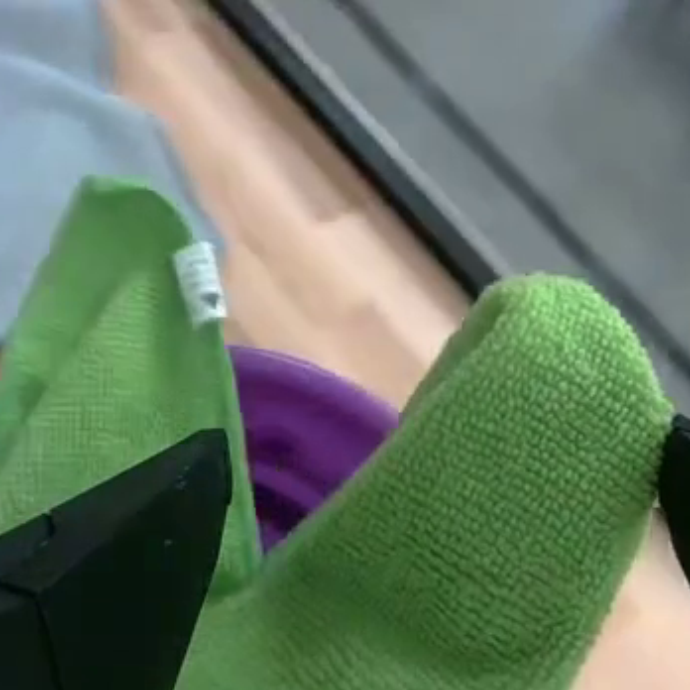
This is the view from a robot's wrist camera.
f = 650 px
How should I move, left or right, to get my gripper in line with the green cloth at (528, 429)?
It's right for the green cloth at (528, 429).
